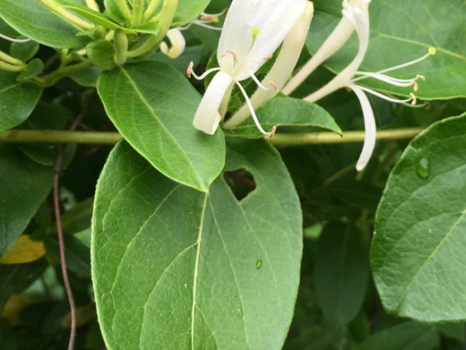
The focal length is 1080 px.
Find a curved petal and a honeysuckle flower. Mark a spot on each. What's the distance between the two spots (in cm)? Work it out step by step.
Curved petal: pixel (366, 128), depth ≈ 17.3 cm
Honeysuckle flower: pixel (353, 69), depth ≈ 17.5 cm
Difference across the image ≈ 1.0 cm
Depth difference = 17.5 − 17.3 = 0.2 cm
Total distance = √(difference across the image² + depth difference²) = √(1.0² + 0.2²) = 1.0 cm
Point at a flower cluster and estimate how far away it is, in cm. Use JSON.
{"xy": [287, 30], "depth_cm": 15.8}
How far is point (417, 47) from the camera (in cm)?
19.5
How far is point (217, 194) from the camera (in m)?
0.17
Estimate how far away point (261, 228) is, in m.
0.17
